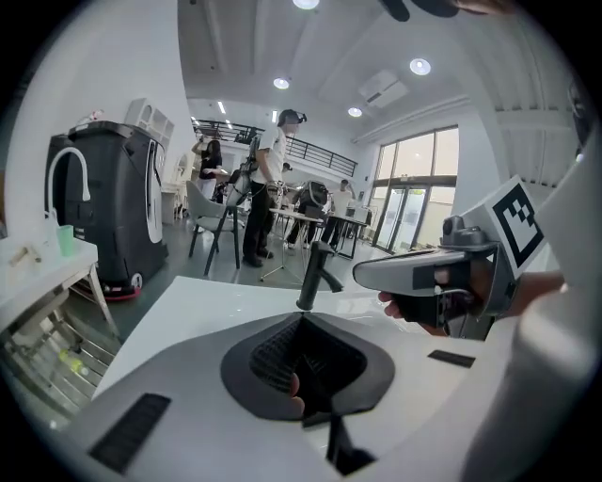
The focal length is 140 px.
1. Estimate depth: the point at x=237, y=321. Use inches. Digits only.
10.0
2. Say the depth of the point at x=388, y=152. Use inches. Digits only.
167.5
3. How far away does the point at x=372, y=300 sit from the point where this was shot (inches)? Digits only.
17.4
